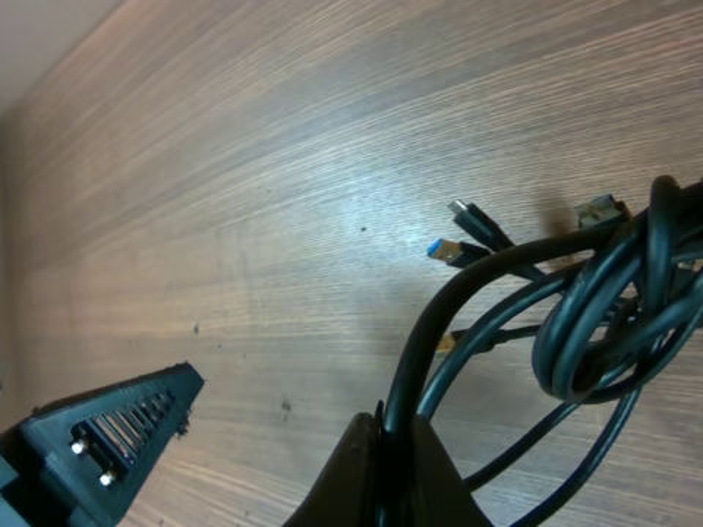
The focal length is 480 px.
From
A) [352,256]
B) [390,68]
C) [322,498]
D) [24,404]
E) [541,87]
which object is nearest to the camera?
[322,498]

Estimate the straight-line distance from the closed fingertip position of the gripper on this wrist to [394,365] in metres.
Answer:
0.236

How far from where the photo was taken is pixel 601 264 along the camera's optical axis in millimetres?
102

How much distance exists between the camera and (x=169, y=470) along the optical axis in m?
0.537

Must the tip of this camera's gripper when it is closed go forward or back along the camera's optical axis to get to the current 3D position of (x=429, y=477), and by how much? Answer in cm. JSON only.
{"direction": "back", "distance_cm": 2.9}

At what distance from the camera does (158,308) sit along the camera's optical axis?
53.3cm

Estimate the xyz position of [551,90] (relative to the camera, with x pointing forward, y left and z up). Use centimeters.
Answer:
(24.8, -10.9, 9.4)

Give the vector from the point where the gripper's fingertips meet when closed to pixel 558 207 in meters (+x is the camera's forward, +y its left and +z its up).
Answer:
(0.154, -0.104, 0.065)

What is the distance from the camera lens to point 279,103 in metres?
0.392

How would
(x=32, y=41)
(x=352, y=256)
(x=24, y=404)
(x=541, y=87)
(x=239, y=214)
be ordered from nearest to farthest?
1. (x=541, y=87)
2. (x=352, y=256)
3. (x=239, y=214)
4. (x=32, y=41)
5. (x=24, y=404)

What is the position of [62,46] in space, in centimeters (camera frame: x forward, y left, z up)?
(64.4, 37.2, 28.2)

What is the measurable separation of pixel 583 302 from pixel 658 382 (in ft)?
0.527

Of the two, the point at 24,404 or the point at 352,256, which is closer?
the point at 352,256

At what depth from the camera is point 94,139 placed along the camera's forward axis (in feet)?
2.037

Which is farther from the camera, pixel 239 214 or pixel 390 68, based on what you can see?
pixel 239 214

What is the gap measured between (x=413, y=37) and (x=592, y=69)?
0.392 feet

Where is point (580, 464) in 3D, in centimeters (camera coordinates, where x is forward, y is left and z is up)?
(24.6, -12.4, -10.9)

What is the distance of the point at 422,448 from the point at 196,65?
18.74 inches

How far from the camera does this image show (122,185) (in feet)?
1.892

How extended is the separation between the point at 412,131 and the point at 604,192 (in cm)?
12.8

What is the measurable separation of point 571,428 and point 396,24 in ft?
0.896

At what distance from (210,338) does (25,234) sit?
519 mm

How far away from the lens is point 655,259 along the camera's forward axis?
0.312 ft

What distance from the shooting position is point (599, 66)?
0.759 ft

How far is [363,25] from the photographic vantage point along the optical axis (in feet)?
1.086

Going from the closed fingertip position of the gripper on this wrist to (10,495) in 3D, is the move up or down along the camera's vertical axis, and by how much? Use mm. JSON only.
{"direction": "down", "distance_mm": 64}
